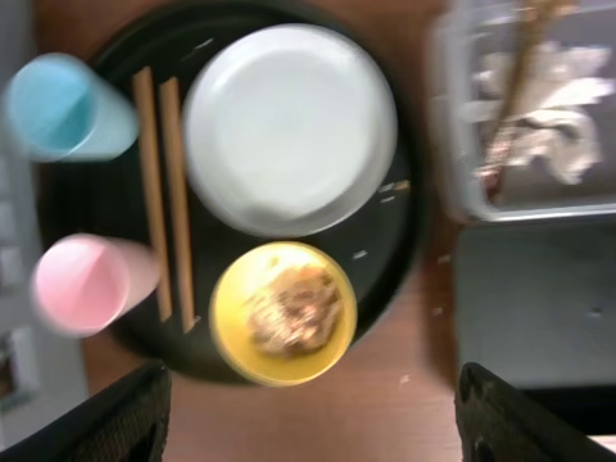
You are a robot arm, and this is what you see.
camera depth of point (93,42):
41cm
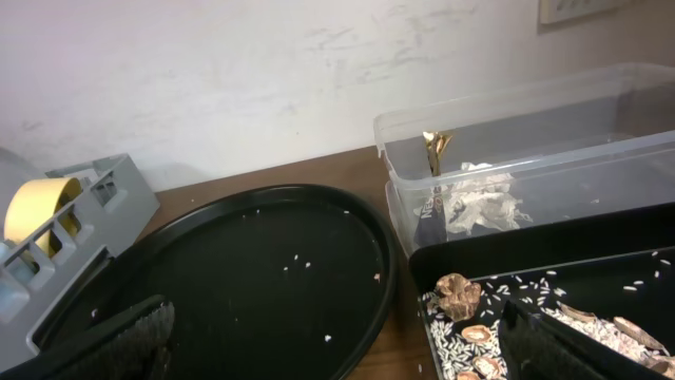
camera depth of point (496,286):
30cm
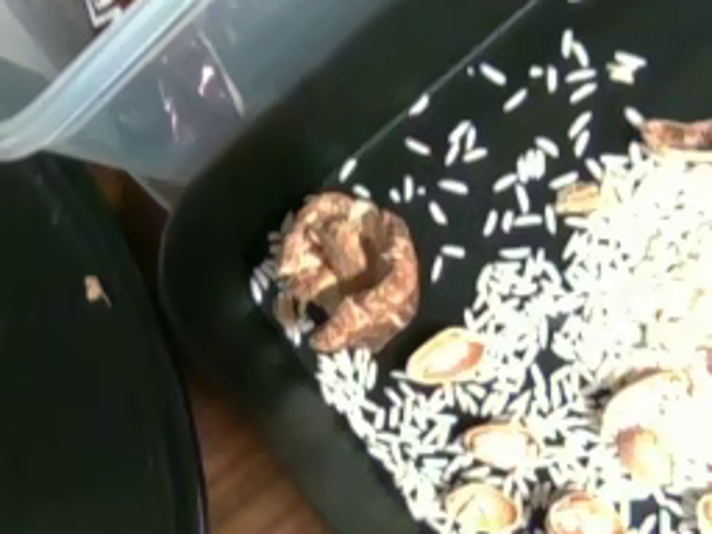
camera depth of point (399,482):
24cm
